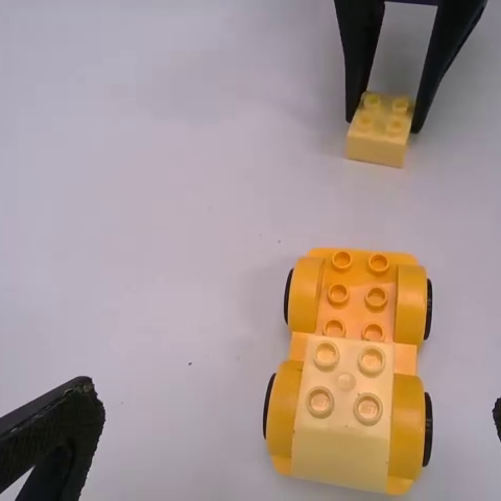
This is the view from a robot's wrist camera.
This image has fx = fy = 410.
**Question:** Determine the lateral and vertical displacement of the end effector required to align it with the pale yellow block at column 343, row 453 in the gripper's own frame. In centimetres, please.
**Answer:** Right: 1.6 centimetres; down: 4.4 centimetres.

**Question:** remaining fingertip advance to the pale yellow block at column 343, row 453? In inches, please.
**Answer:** 0.8 inches.

